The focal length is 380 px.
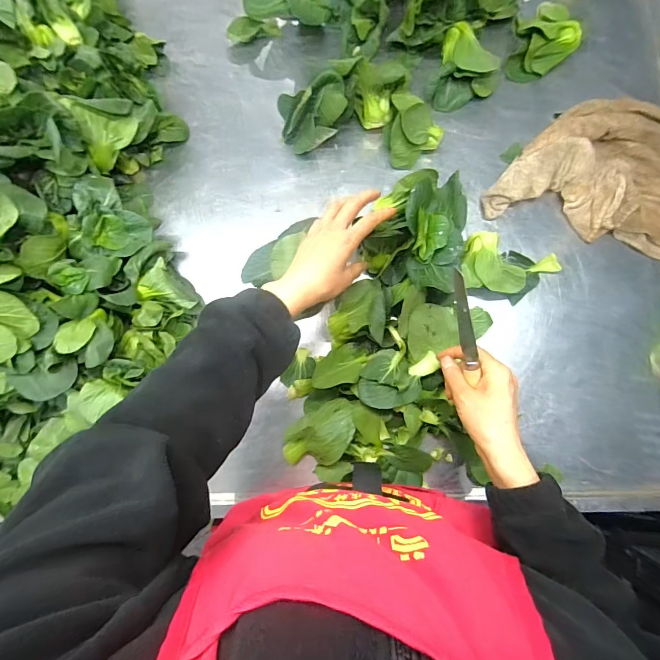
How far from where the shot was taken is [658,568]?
17.63 inches

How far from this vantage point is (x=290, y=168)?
61.6 cm

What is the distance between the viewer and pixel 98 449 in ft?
0.892

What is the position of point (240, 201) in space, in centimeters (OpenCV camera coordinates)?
(-14.6, -21.0, 61.8)

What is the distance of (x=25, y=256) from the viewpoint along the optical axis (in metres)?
0.480

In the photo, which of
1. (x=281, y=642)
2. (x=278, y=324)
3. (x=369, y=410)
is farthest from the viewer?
(x=369, y=410)

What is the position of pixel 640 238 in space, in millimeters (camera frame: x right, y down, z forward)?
(454, -134, 553)

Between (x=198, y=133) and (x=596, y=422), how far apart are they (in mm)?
759

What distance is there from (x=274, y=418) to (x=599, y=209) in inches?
22.44

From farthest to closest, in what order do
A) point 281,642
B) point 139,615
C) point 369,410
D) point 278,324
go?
point 369,410, point 278,324, point 139,615, point 281,642

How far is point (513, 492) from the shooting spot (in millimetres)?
376

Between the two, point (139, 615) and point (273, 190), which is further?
point (273, 190)

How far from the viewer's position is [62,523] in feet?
0.719

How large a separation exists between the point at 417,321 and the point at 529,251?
0.716 feet

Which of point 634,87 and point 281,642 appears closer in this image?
point 281,642

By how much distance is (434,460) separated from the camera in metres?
0.534

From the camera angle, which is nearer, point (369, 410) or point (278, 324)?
point (278, 324)

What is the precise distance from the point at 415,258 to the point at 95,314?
43.8 centimetres

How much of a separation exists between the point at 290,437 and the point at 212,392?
229 mm

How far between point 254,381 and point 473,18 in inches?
27.25

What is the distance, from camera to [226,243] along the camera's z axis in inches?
24.06

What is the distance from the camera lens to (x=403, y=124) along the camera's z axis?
55.8 cm

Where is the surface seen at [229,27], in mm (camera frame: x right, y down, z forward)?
(-173, -520, 651)
